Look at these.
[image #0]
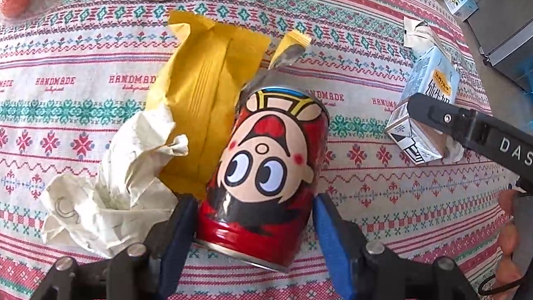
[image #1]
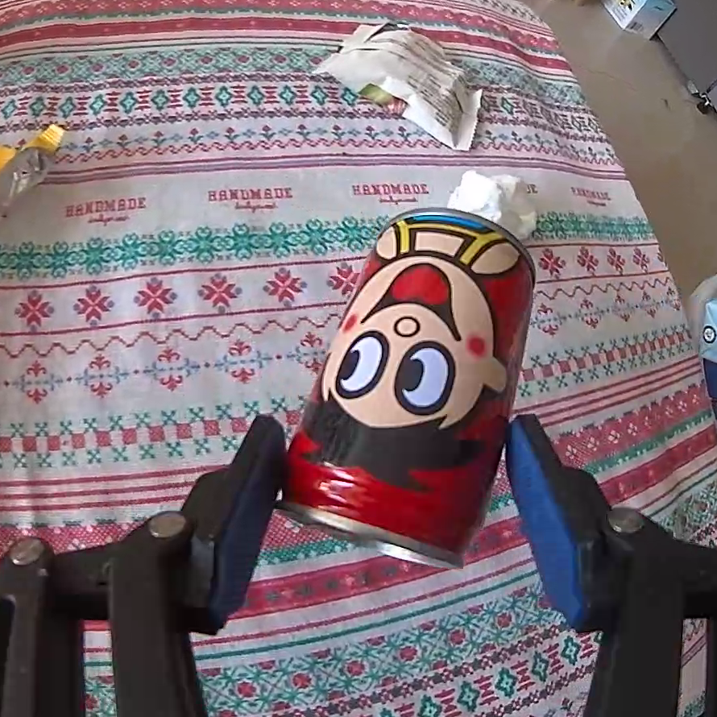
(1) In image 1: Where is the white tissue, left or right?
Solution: Right
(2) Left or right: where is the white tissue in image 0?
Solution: Left
